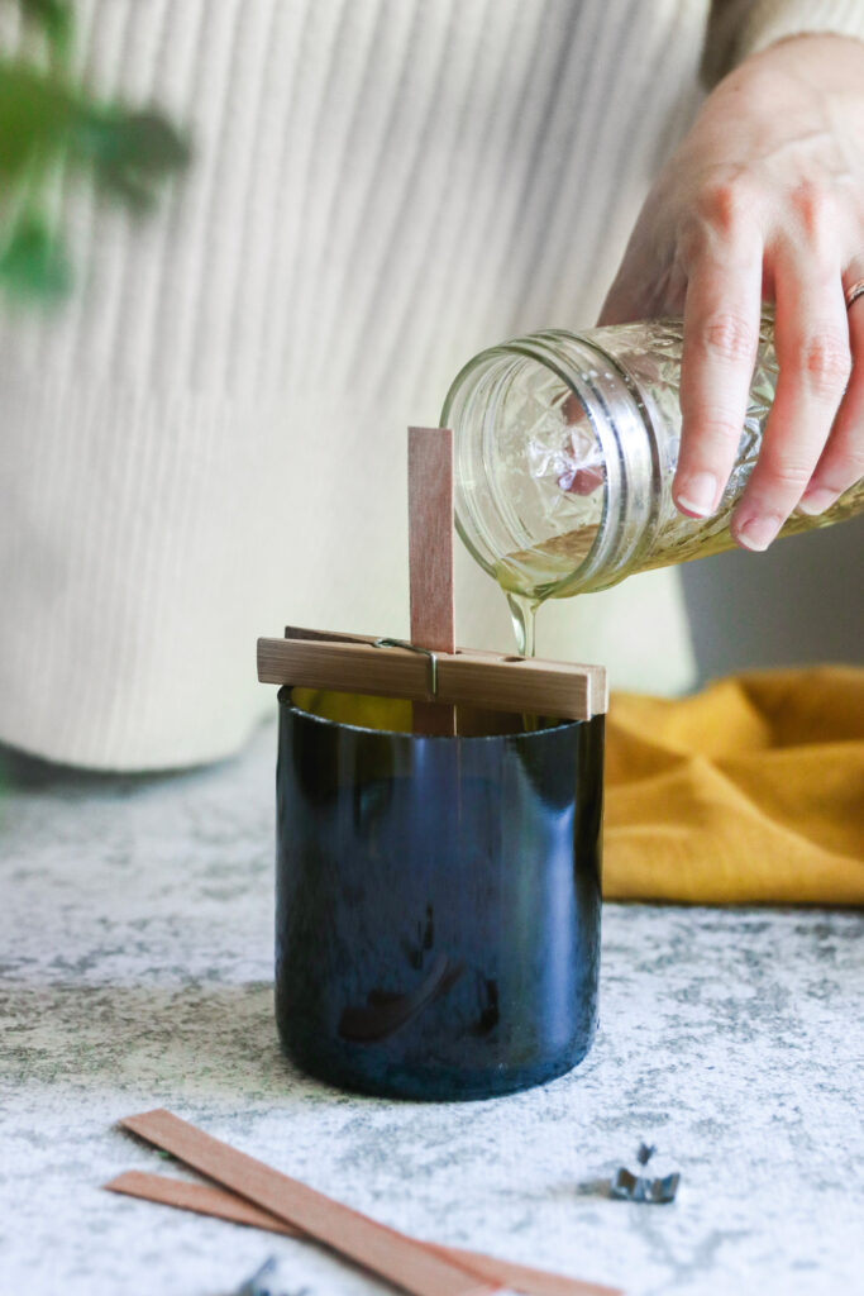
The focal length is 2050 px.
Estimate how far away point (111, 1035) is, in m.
0.504
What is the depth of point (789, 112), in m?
0.565
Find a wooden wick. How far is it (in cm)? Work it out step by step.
Position in the image: (432, 557)
Opposite edges: (429, 428), (434, 732)
Size in pixels = √((434 - 429)² + (732 - 428)²) = 304 px
True size ≈ 7.0 cm
Depth = focal length × true size / size in pixels = 2050 × 7.0 / 304 = 47.2 cm
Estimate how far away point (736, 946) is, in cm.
57.8
